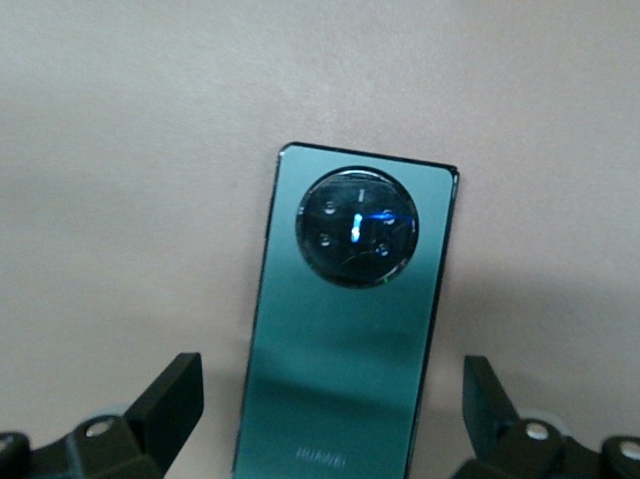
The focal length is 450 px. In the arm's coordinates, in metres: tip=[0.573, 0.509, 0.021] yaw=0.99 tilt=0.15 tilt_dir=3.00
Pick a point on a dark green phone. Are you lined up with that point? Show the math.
Dark green phone: pixel (346, 331)
Spot straight below the gripper: (339, 357)
Offset right in the picture ≈ 0.003 m
Offset up in the picture ≈ 0.010 m
Picture right, in the arm's axes = (cos(yaw), sin(yaw)) = (cos(0.99), sin(0.99)) = (0.549, 0.836)
Picture up, in the arm's axes = (-sin(yaw), cos(yaw)) = (-0.836, 0.549)
Move = offset right × picture right + offset up × picture up = 0.003 × (0.549, 0.836) + 0.010 × (-0.836, 0.549) = (-0.007, 0.008) m
Goal = tip + move = (0.573, 0.509) + (-0.007, 0.008) = (0.566, 0.517) m
Length of the move = √((-0.007)² + 0.008²) = 0.011 m
Lined up (within 0.02 m)? 0.011 < 0.02, so yes
